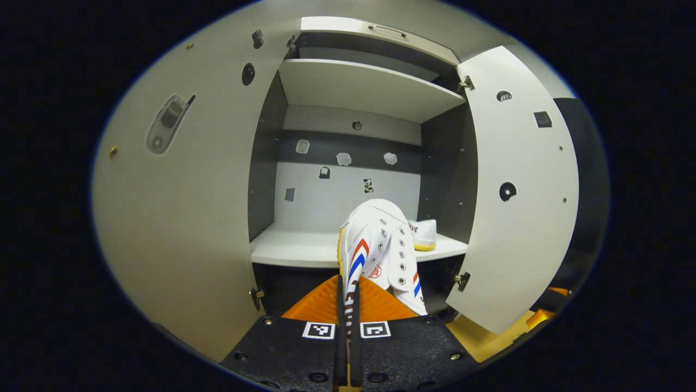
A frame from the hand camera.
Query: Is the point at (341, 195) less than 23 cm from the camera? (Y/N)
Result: N
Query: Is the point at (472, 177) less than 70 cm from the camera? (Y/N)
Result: Y
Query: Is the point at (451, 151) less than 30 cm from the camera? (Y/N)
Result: N
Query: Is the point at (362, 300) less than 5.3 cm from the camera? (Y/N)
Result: N
